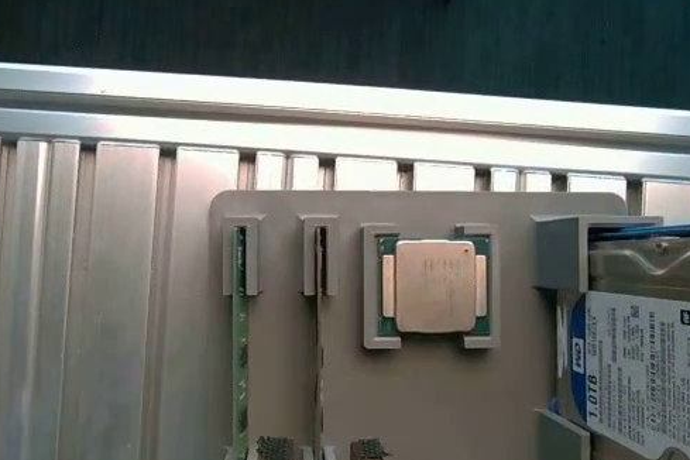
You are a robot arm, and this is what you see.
Asked to hand over the left-hand one of the two as seen in the picture, which would you give, the square silver processor or the hard drive?
Answer: The square silver processor.
Counting sideways only, which of the square silver processor or the hard drive sits farther from the right side of the frame?
Answer: The square silver processor.
